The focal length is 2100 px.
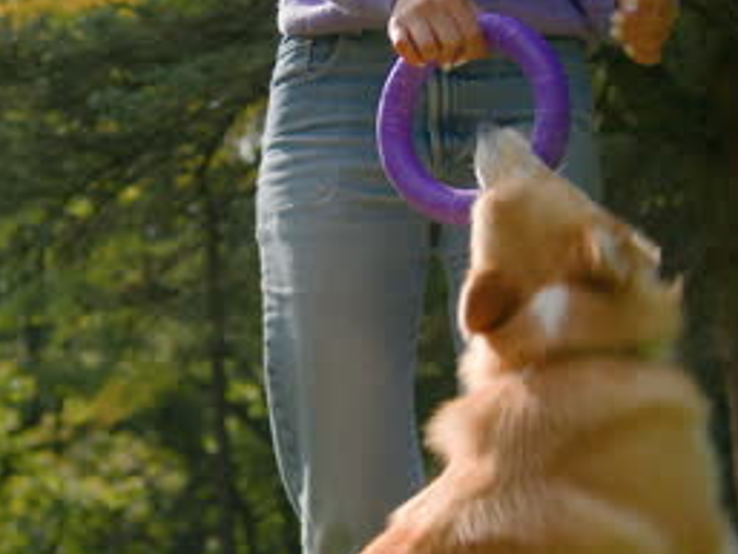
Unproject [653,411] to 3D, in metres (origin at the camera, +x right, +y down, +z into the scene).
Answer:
(0.36, 0.17, 2.69)

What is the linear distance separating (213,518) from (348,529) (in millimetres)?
21816

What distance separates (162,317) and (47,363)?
4.54 m

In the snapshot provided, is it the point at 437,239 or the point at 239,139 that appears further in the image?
the point at 239,139

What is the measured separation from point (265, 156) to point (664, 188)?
8.39 metres

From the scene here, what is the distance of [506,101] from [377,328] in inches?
17.5

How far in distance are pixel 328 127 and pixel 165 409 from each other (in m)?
20.4

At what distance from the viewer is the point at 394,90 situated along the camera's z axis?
3.12 metres

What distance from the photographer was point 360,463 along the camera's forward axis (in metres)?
3.21

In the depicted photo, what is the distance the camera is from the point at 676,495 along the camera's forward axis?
2.65 m

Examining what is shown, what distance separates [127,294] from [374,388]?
11050 mm

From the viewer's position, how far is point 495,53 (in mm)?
3379

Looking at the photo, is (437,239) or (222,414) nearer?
(437,239)

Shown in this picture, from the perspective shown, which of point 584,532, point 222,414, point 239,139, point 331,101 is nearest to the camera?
point 584,532

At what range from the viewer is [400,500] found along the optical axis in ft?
10.5

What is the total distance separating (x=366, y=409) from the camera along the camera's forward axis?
322 cm

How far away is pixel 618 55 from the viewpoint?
10490 mm

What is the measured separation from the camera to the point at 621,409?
2669 mm

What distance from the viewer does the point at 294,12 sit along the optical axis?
3376 millimetres

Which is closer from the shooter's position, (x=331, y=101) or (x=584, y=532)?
(x=584, y=532)

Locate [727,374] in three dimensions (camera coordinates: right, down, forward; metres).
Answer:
(1.93, 0.52, 11.49)

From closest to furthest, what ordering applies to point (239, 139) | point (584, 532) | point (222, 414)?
1. point (584, 532)
2. point (239, 139)
3. point (222, 414)

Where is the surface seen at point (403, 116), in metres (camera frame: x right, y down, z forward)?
(0.05, -0.24, 3.12)
